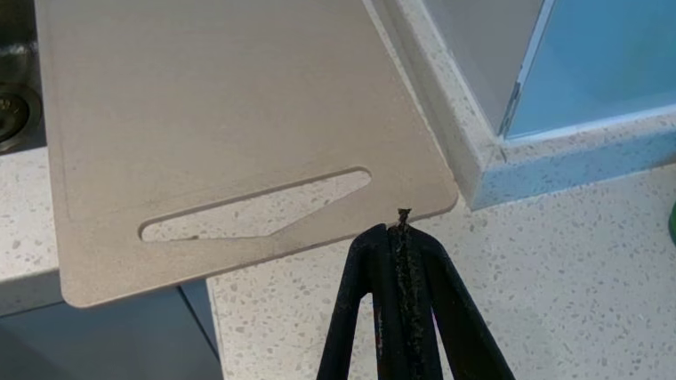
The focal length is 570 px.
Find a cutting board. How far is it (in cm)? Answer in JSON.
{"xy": [225, 92], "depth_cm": 40.5}
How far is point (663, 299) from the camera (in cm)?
33.3
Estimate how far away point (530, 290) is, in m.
0.34
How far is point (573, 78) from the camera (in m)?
0.30
